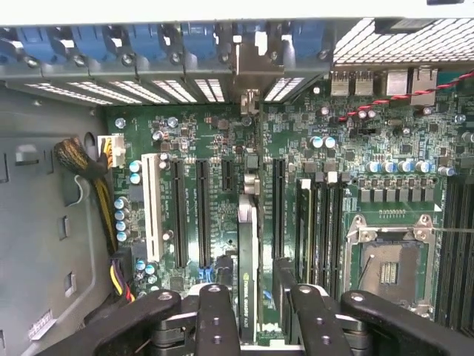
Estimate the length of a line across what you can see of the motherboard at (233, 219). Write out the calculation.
Physical size ≈ 27.1 cm
Edges: (117, 235), (445, 191)
Size in the image = sqrt((445 - 117)^2 + (235 - 191)^2) = 331 px
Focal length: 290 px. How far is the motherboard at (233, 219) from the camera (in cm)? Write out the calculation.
Distance from the camera = focal length * physical size / size in the image = 290 * 27.1 / 331 = 23.7 cm
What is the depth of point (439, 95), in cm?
22.7
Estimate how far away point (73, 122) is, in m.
0.193
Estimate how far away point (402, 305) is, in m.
0.250
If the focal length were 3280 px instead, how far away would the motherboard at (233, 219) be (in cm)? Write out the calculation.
Distance from the camera = focal length * physical size / size in the image = 3280 * 27.1 / 331 = 268.5 cm
